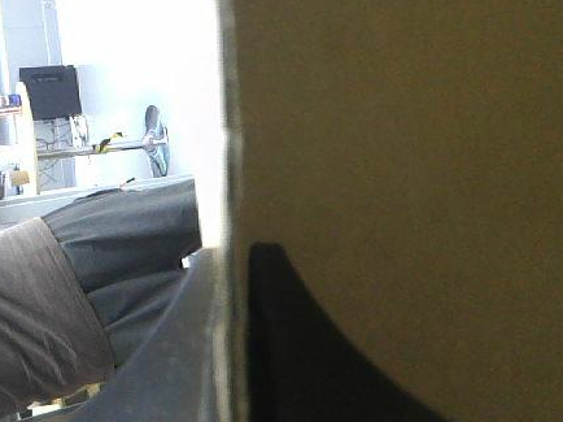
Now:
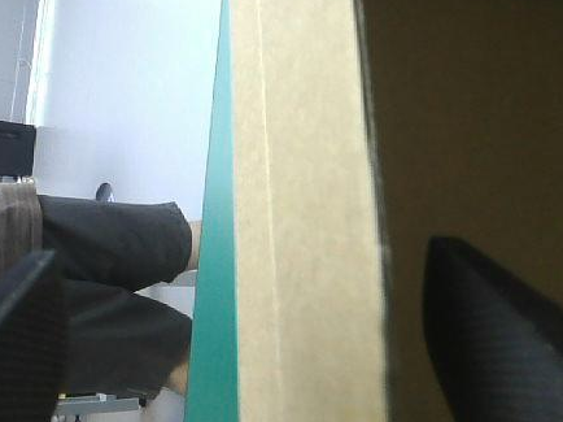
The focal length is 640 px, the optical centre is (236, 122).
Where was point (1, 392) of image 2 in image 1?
on the gripper
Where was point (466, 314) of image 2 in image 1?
on the gripper
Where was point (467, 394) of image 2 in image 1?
on the gripper
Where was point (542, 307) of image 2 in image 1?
on the gripper
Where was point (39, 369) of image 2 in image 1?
on the gripper
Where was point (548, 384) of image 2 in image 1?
on the gripper
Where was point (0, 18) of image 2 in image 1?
out of view
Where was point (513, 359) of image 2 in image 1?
on the gripper
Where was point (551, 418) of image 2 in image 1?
on the gripper
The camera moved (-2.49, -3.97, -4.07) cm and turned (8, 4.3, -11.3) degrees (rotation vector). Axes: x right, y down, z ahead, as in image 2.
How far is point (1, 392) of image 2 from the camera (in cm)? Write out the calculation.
Match in image 1: it moves with the camera, so can't triangulate
Estimated depth ≈ 9.2 cm
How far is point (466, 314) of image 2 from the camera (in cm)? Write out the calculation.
Match in image 1: it moves with the camera, so can't triangulate
Estimated depth ≈ 10.0 cm
